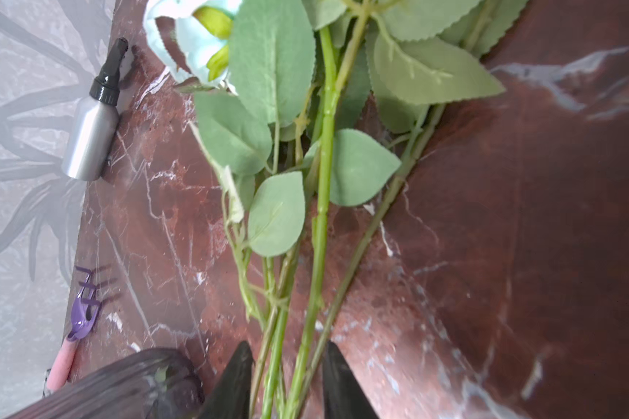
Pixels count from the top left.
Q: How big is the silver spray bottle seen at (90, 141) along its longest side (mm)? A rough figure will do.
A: 190 millimeters
